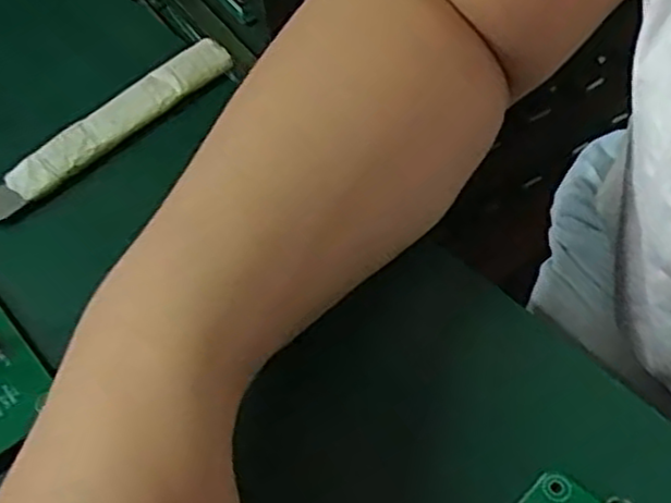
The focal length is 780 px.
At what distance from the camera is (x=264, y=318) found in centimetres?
21.3

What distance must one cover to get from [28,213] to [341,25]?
0.149 meters

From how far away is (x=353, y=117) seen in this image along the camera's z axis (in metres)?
0.259

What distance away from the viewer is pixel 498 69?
306 millimetres

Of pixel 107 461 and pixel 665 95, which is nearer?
pixel 107 461

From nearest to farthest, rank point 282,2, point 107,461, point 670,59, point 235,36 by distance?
point 107,461 → point 670,59 → point 282,2 → point 235,36

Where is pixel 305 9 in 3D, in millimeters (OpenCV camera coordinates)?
(-12, -95, 304)

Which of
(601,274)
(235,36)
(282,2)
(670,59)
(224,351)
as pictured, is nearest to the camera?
(224,351)

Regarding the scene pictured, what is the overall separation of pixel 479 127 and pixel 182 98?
137 millimetres

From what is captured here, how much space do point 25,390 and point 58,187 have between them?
0.098 metres

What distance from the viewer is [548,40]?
30.3cm

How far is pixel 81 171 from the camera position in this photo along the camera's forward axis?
329mm

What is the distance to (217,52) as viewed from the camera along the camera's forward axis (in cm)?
36.8

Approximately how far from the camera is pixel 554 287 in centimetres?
47.9

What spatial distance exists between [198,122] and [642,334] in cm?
21.9

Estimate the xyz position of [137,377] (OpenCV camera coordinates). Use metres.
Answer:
(-0.047, 0.030, 0.184)

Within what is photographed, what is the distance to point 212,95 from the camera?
355mm

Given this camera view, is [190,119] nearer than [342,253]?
No

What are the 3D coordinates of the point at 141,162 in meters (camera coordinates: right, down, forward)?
(-0.085, -0.039, 0.340)

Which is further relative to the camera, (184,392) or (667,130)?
(667,130)

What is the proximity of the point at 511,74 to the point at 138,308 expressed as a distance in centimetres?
18.9

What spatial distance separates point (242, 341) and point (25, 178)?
16.6 cm

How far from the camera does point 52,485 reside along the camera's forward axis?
0.176 m
